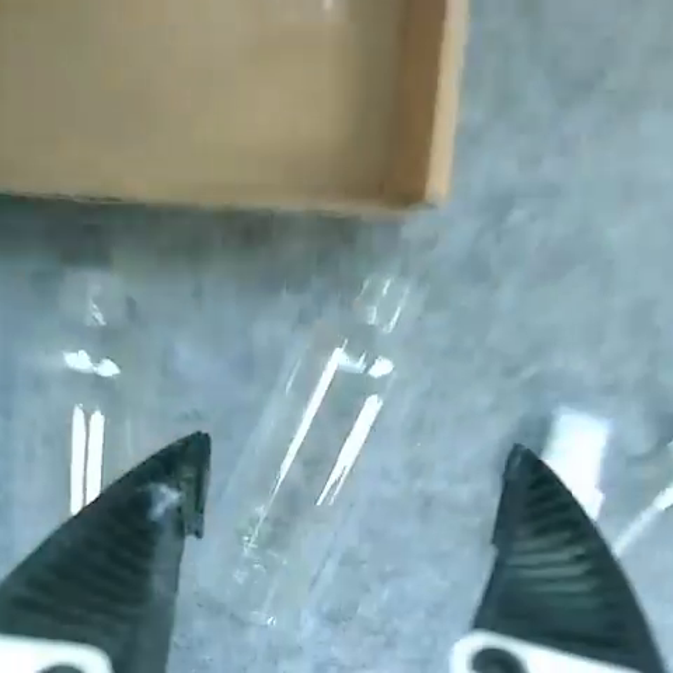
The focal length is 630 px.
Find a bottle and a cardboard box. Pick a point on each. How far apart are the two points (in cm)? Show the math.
Bottle: at (288, 501), depth ≈ 22.7 cm
Cardboard box: at (278, 104), depth ≈ 20.9 cm
Offset across the image ≈ 13.6 cm
Depth offset = 22.7 − 20.9 = 1.8 cm
Distance = √(offset across the image² + depth offset²) = √(13.6² + 1.8²) = 13.7 cm
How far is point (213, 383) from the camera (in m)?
0.222
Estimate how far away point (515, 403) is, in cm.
21.9
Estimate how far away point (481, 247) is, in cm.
21.2
